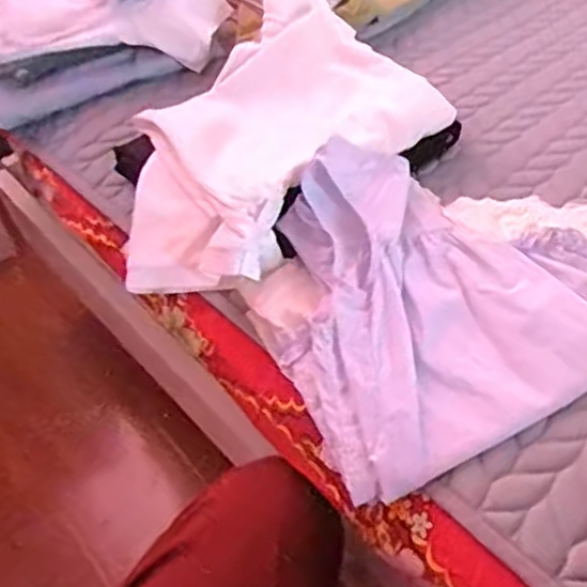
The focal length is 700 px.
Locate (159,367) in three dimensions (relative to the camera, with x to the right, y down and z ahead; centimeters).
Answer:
(-26.9, 15.0, 150.9)

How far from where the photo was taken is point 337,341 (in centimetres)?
53.5

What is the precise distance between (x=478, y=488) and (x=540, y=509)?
4.3 cm

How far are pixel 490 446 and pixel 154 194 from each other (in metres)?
0.388

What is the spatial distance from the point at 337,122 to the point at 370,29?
0.229 m

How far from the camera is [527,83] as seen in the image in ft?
2.497

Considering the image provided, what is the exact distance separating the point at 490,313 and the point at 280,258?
0.615ft

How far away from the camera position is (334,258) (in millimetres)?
570

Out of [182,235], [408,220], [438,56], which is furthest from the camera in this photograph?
[438,56]

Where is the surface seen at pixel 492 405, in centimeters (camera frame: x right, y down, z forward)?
(14.2, 8.0, 49.0)

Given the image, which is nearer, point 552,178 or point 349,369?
point 349,369

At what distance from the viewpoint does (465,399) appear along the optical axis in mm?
494

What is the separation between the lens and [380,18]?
0.866 metres

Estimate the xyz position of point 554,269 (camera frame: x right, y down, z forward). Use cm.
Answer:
(20.5, -1.8, 53.0)

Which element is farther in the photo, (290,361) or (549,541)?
(290,361)

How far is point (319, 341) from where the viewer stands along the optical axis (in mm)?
544

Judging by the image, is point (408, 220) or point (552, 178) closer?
point (408, 220)

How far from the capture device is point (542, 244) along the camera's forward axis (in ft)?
1.793

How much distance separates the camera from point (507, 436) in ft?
1.574

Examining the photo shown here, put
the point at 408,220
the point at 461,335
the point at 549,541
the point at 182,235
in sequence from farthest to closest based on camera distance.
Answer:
1. the point at 182,235
2. the point at 408,220
3. the point at 461,335
4. the point at 549,541

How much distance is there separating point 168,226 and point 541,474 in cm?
38.4

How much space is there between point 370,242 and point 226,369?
18.5cm

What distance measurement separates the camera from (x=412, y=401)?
0.500 m
